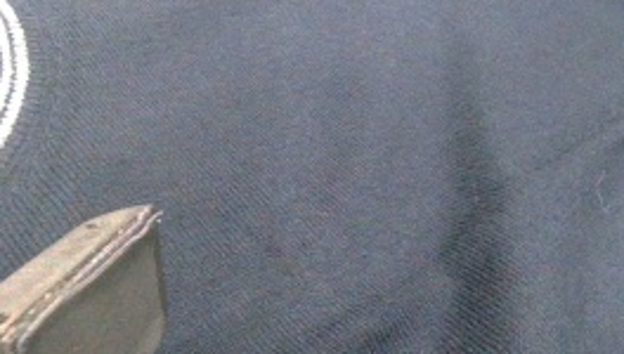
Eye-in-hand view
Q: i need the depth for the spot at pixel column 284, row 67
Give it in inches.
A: Approx. 7.7 inches
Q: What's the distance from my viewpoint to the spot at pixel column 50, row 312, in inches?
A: Approx. 2.5 inches
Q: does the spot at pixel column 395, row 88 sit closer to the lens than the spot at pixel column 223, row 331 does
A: No
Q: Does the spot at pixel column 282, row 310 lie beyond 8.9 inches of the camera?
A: No
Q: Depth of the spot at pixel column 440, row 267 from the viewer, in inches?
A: Approx. 5.8 inches
